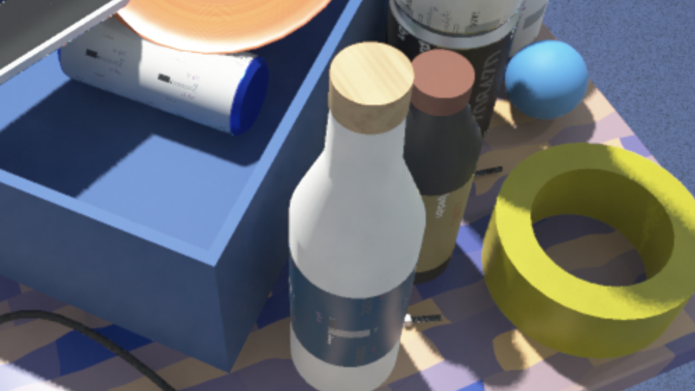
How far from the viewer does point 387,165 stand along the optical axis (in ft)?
1.175

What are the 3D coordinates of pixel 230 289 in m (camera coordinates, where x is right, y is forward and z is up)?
(-0.058, 0.453, -0.047)

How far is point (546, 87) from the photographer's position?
1.917 ft

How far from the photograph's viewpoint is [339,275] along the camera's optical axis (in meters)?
0.397

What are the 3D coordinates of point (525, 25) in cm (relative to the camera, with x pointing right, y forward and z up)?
(11.7, 62.3, 11.3)

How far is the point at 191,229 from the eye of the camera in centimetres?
55.8

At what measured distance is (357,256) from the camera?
0.388 meters

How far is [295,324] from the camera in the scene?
0.473 m

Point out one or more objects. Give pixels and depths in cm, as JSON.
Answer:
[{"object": "can", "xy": [169, 76], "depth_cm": 56.7}, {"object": "bottle", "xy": [356, 229], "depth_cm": 37.9}, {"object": "phone", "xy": [0, 43], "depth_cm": 52.1}]

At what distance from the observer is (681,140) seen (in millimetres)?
1391

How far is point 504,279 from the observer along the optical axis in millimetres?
522
